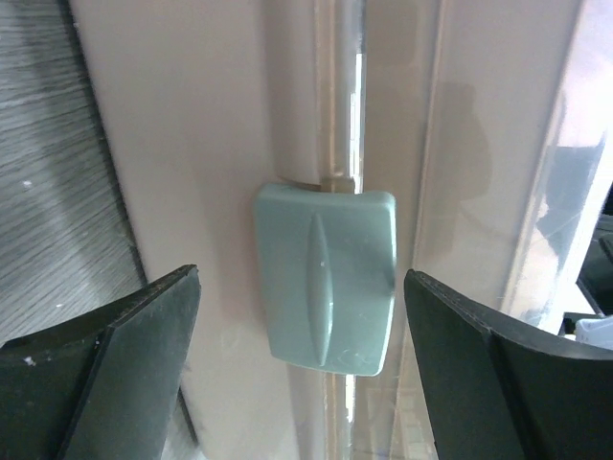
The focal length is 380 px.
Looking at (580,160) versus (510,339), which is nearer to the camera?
(510,339)

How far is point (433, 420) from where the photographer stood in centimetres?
11.4

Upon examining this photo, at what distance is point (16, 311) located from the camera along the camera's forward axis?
14.0cm

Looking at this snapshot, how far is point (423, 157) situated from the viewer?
14.9 centimetres

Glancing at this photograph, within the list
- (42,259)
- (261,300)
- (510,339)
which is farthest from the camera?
(261,300)

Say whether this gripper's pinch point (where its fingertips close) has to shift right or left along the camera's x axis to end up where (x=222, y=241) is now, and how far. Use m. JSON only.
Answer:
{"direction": "left", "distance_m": 0.036}

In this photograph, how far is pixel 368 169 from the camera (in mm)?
151

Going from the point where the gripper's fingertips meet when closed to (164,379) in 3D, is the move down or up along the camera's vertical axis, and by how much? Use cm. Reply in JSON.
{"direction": "down", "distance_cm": 2.7}

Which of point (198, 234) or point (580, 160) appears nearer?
point (580, 160)

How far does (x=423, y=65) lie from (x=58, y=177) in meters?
0.150

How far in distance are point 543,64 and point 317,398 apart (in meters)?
0.184

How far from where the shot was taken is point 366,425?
0.245 metres

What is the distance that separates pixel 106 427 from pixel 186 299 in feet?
0.181

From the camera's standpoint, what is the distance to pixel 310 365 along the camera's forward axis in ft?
0.583

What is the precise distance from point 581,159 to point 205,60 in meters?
0.144

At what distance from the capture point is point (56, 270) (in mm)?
156

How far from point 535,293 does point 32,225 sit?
0.711 feet

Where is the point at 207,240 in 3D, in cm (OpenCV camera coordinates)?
(-4.7, 0.4, 17.6)

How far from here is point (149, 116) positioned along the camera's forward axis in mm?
154

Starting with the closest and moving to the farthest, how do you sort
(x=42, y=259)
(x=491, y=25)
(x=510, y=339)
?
(x=510, y=339) → (x=491, y=25) → (x=42, y=259)

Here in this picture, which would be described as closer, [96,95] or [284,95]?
[284,95]

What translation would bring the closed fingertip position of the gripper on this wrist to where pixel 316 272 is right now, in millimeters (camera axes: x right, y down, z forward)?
(6, -1, 0)

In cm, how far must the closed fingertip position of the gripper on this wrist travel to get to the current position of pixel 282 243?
1.4

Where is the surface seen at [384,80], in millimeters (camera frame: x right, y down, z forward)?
(28, -54, 135)

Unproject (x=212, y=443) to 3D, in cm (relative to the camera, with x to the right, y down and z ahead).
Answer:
(-7.3, 16.2, 28.6)

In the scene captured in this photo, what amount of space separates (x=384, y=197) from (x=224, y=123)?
2.62 inches

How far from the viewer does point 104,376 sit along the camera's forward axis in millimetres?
79
